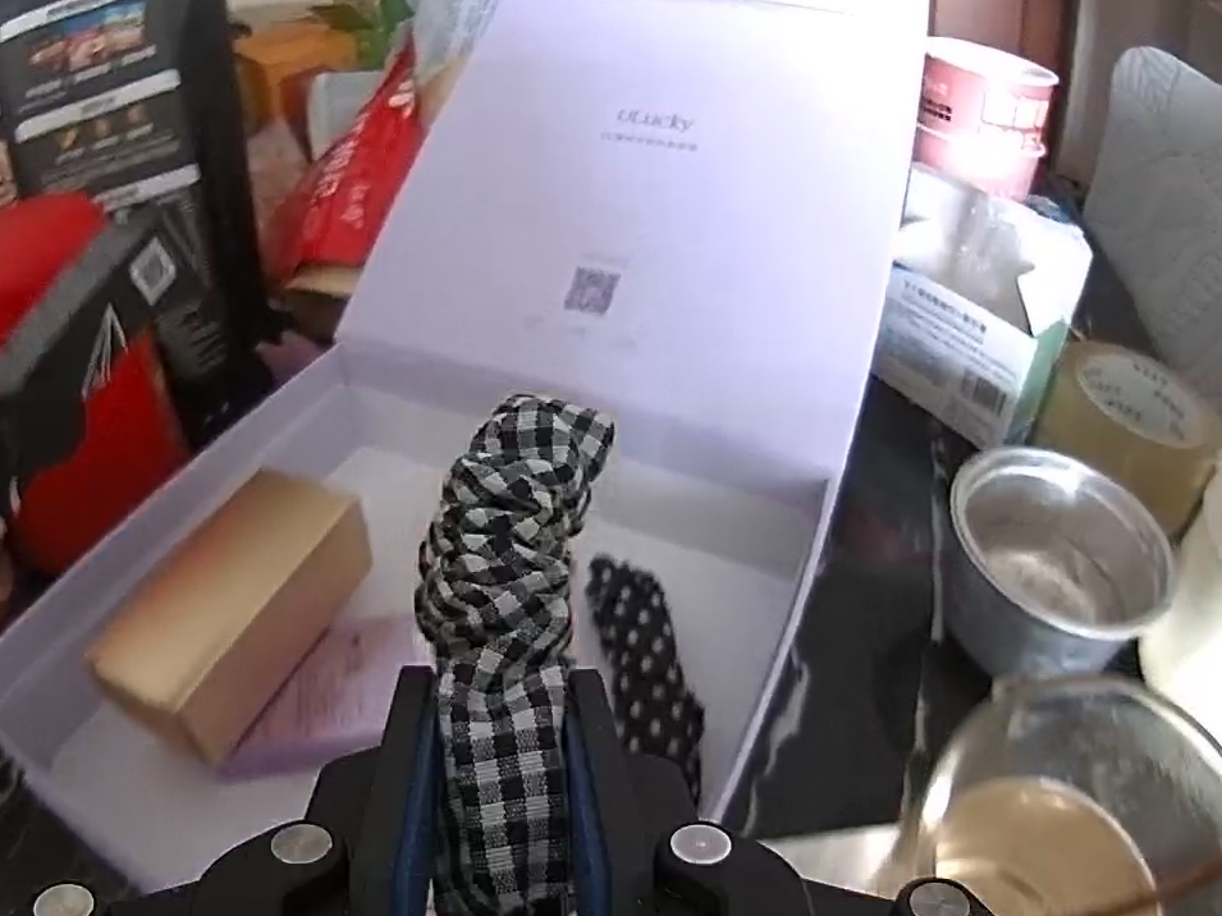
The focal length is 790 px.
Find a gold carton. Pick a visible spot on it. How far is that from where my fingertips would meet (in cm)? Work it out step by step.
Where the fingertips would meet: pixel (506, 700), depth ~ 12.9 cm
Gold carton: pixel (236, 608), depth ~ 23.3 cm
Forward = object depth - fingertip depth = 23.3 - 12.9 = 10.4 cm
Right of the fingertips ~ -8.3 cm
Down from the fingertips ~ 0.2 cm
Straight-line distance = sqrt(forward**2 + right**2 + down**2) = sqrt(10.4**2 + (-8.3)**2 + 0.2**2) = 13.3 cm
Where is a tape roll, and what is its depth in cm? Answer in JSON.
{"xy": [1131, 416], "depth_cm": 30.2}
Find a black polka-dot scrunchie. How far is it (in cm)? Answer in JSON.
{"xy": [645, 646], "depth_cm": 24.6}
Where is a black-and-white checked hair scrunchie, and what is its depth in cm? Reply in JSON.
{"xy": [511, 544], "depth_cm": 12.3}
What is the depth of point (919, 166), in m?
0.347
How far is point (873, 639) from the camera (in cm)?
27.0
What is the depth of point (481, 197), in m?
0.334
